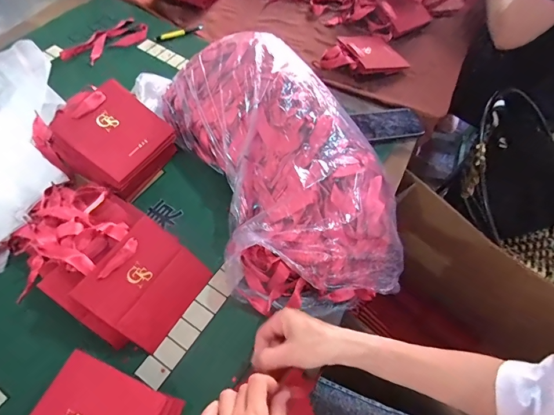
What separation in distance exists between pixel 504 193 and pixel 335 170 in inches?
26.70

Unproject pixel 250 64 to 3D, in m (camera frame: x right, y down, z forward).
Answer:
(-0.043, -0.235, 0.567)

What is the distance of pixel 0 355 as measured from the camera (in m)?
0.46

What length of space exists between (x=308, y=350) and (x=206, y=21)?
866mm

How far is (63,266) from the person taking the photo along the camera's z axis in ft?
1.48

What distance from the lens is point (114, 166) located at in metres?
0.55

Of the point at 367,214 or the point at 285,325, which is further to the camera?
the point at 367,214

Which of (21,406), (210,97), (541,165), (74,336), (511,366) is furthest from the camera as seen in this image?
(541,165)

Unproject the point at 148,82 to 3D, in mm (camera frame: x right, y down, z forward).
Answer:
(-246, -239, 655)

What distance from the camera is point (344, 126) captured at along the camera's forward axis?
559mm

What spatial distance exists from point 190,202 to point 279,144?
7.51 inches

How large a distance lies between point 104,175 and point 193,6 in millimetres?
594

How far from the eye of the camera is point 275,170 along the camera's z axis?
0.54 meters

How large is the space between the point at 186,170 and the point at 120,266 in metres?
0.23

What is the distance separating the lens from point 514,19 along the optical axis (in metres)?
0.84

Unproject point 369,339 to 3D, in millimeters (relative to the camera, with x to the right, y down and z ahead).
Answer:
(105, 152, 397)

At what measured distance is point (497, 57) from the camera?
0.98 m

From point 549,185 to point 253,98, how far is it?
78.6cm

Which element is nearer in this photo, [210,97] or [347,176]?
[347,176]

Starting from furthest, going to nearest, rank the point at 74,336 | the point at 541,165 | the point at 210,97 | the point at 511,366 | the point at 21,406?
the point at 541,165 > the point at 210,97 > the point at 74,336 > the point at 21,406 > the point at 511,366

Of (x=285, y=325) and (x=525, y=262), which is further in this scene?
(x=525, y=262)

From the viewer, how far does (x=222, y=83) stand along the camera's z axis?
0.58 m

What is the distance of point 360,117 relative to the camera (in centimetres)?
72.1
